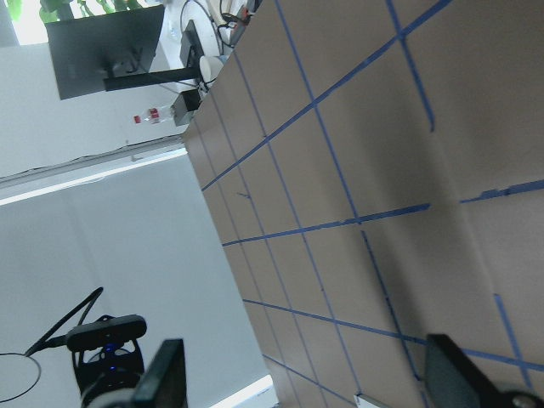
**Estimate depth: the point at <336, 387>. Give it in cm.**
109

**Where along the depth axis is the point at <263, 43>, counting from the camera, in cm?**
85

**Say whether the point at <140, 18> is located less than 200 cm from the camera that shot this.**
Yes.

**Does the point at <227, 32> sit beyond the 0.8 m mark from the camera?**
Yes.

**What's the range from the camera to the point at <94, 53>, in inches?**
48

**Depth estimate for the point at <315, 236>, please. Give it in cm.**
93

